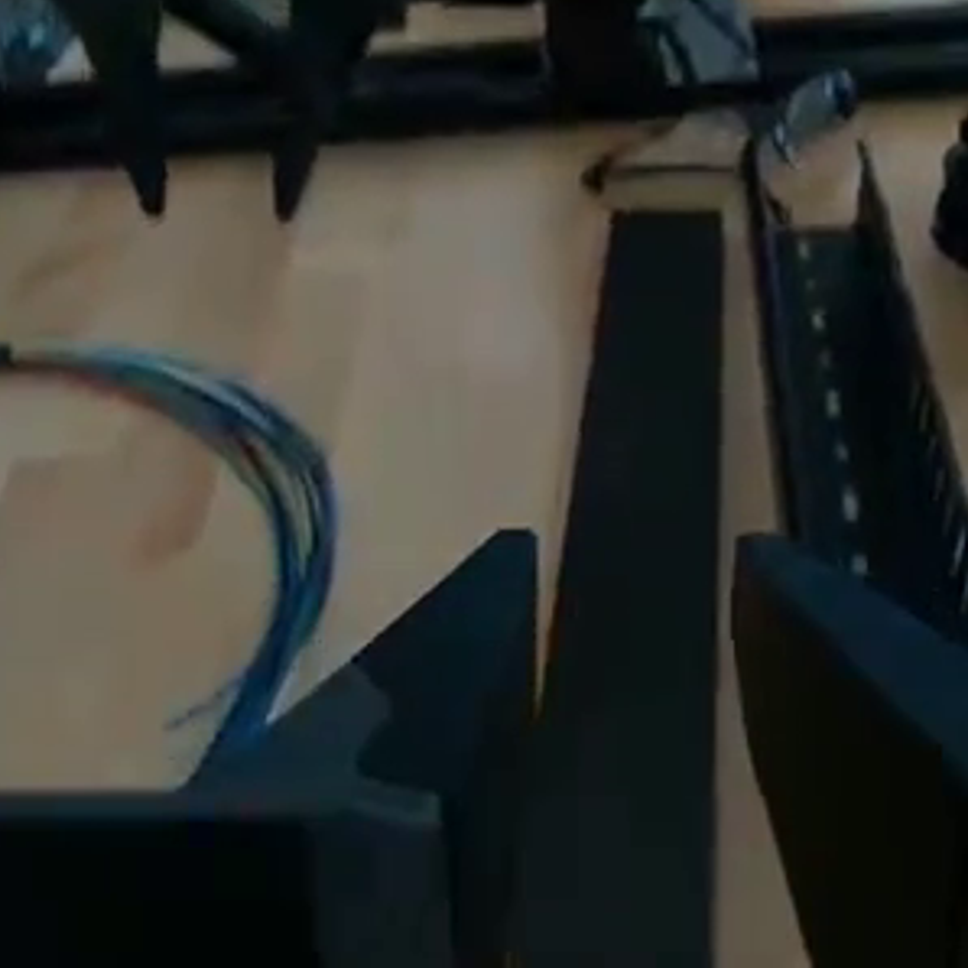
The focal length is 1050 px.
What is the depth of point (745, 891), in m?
0.27
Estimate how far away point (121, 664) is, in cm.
33.5
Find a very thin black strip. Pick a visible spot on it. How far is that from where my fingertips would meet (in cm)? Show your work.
Where the fingertips would meet: at (637, 577), depth ≈ 10.9 cm
Very thin black strip: at (615, 849), depth ≈ 27.8 cm
Ahead = object depth - fingertip depth = 27.8 - 10.9 = 16.9 cm
Right of the fingertips ≈ 1.1 cm
Down from the fingertips ≈ 10.2 cm
Total distance = √(ahead² + right² + down²) = √(16.9² + 1.1² + 10.2²) = 19.8 cm
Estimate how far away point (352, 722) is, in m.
0.07
